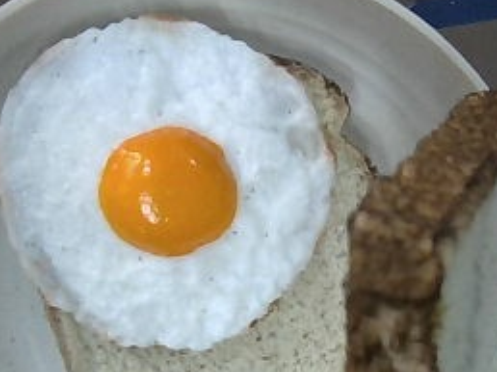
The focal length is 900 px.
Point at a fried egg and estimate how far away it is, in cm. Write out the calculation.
Position in the image: (166, 166)
Endpoints: (6, 97), (307, 262)
Size in the image = sqrt((307 - 6)^2 + (262 - 97)^2) = 343 px
Actual size: about 9.2 cm
Depth = focal length * actual size / size in the image = 900 * 9.2 / 343 = 24.1 cm
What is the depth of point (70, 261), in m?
0.243
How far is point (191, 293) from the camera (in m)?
0.250
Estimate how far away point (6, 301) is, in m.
0.258
